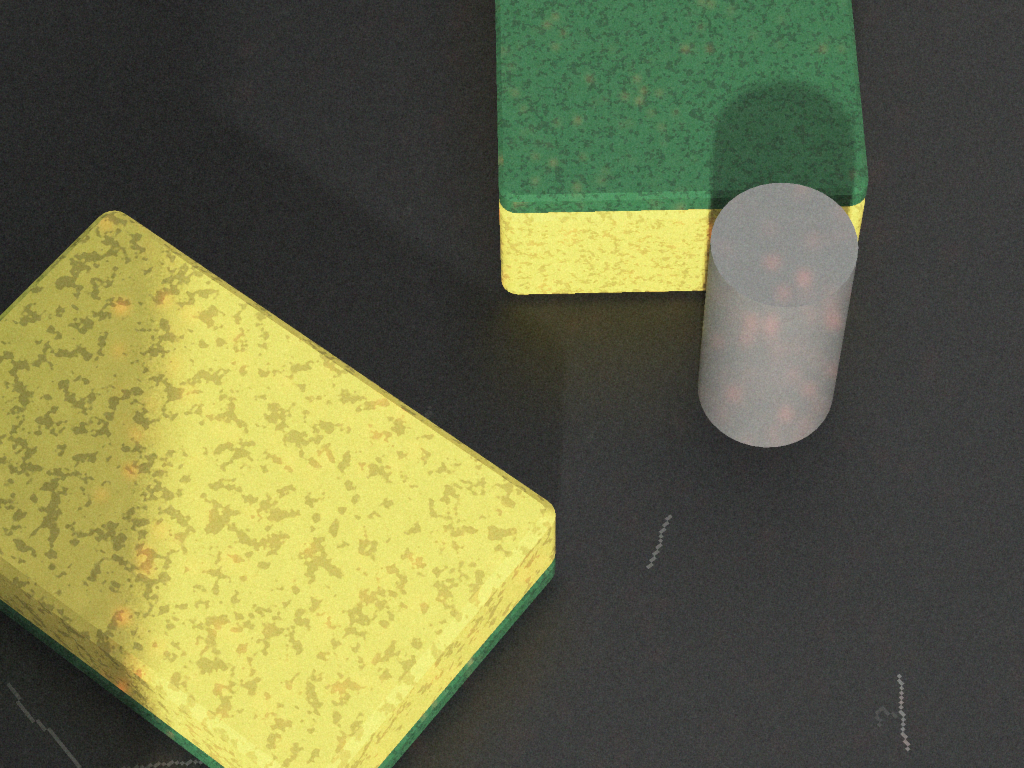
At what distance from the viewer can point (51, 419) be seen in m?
0.54

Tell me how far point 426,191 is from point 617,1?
0.191ft

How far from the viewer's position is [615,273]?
577 millimetres

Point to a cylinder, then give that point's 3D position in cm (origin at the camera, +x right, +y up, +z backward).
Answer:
(775, 313), at (4.8, 1.3, -52.4)

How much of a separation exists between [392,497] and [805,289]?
0.281 feet

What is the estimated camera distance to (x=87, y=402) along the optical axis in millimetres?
545

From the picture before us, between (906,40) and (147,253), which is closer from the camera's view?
(147,253)

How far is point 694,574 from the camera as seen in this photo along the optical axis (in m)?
0.55

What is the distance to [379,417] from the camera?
0.54 metres

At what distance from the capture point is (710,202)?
555mm

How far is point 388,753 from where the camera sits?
20.76 inches

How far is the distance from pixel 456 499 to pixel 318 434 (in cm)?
3.0

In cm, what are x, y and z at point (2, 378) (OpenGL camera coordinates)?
(-9.7, 0.1, -54.8)

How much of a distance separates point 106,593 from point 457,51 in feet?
0.51

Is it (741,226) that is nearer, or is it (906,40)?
(741,226)

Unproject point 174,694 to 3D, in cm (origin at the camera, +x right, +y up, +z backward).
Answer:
(-6.1, -5.6, -51.6)

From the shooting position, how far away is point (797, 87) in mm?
565

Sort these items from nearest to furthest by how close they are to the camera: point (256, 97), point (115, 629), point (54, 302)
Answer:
1. point (115, 629)
2. point (54, 302)
3. point (256, 97)
